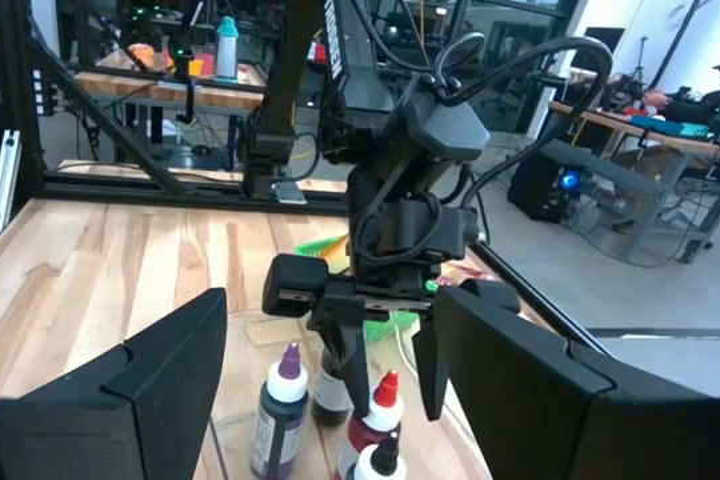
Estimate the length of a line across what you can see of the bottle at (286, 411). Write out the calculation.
Physical span ≈ 3.2 cm
Edge pixels: (258, 407), (305, 414)
Span in the image = √((305 − 258)² + (414 − 407)²) = 48 px
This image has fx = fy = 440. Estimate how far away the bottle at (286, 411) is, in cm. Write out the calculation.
Distance from the camera = focal length × physical span / span in the image = 440 × 3.2 / 48 = 29.3 cm
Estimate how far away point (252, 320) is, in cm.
49.9
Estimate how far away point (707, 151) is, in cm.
263.0
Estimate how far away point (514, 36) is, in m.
4.702
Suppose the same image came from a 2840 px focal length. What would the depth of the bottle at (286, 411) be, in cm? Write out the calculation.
Distance from the camera = focal length × physical span / span in the image = 2840 × 3.2 / 48 = 189.3 cm
